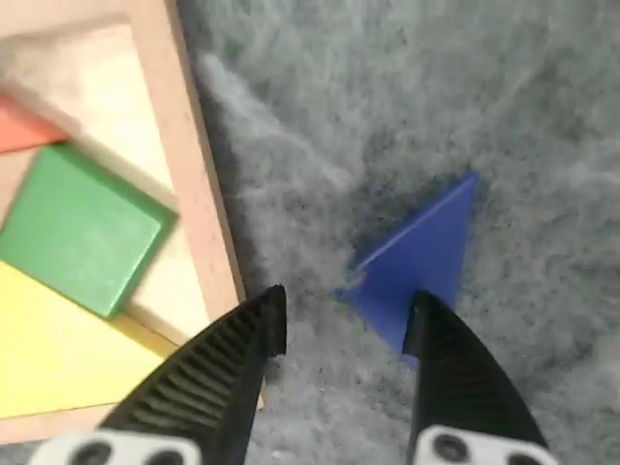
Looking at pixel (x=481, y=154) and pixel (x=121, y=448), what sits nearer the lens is pixel (x=121, y=448).
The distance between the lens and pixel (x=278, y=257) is 13.1 cm.
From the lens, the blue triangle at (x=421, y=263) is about 12.6 cm away.
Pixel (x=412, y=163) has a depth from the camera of 12.2 cm.
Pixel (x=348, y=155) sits 12.2 cm from the camera.
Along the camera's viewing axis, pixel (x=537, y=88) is 11.5 cm out.
